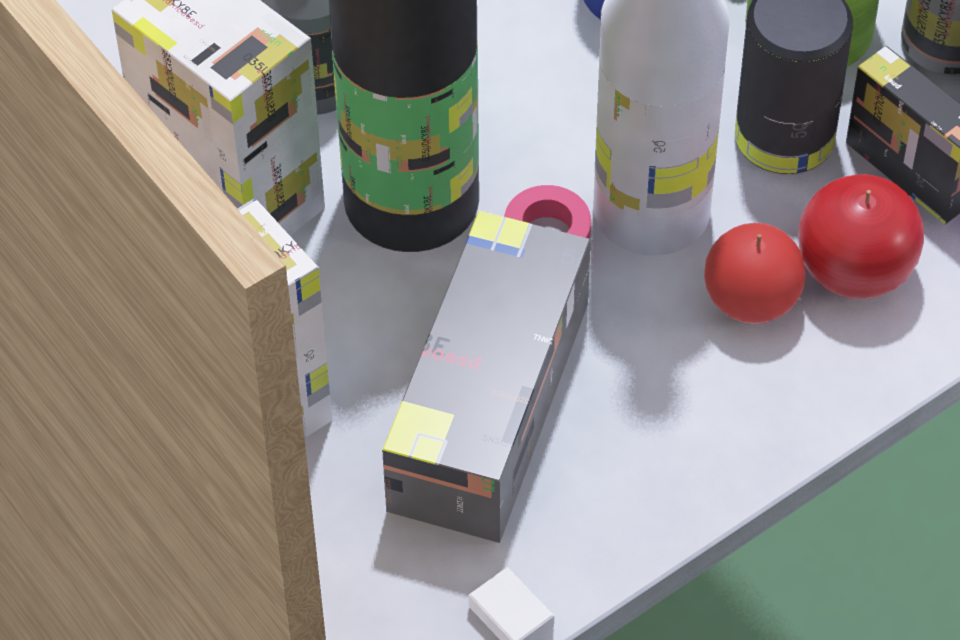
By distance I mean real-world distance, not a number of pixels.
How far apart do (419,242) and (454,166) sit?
0.070 metres

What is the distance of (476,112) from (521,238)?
3.35 inches

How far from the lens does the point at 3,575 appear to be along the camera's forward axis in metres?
2.032

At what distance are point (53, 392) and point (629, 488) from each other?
1.179ft

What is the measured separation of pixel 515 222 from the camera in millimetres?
1735

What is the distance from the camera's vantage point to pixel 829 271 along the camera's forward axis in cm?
174.8

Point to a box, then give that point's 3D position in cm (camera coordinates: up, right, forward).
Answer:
(487, 377), at (-3.4, 0.4, 167.0)

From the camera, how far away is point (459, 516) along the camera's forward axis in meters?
1.677

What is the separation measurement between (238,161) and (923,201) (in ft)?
1.461

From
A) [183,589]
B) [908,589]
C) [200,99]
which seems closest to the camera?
[183,589]

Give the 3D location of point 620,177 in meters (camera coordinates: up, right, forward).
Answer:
(0.088, 0.087, 1.755)

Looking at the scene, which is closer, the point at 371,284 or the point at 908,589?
the point at 371,284

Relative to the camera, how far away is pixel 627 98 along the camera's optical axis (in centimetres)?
169.0

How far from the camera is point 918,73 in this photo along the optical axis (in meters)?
1.790

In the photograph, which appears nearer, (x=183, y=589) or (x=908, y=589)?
(x=183, y=589)

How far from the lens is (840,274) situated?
174.5 cm

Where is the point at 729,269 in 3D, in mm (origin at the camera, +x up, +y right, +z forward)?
(31, 153, 1739)

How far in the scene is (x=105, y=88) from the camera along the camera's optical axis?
121.7cm
